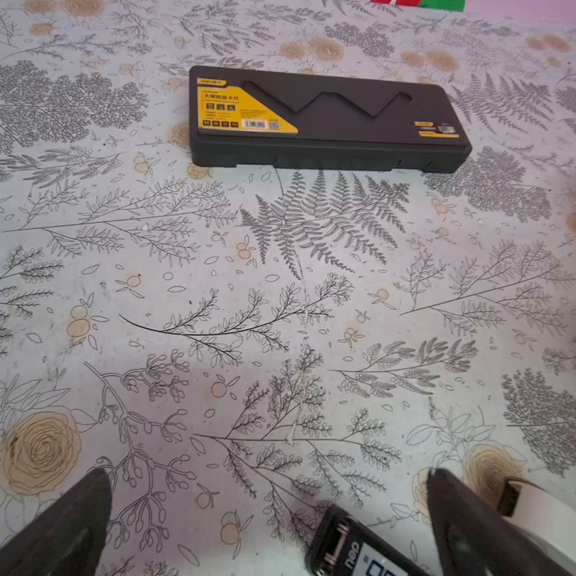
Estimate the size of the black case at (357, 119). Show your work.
Physical span ≈ 24.5 cm
Opposite edges: (188, 115), (460, 123)
Apparent span = √((460 − 188)² + (123 − 115)²) = 272 px
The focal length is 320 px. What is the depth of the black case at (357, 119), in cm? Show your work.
Depth = focal length × physical span ÷ apparent span = 320 × 24.5 ÷ 272 = 28.8 cm
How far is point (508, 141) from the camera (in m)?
0.341
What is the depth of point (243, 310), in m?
0.220
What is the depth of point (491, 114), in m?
0.358
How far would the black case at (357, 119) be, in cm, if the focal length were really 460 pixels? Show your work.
Depth = focal length × physical span ÷ apparent span = 460 × 24.5 ÷ 272 = 41.4 cm
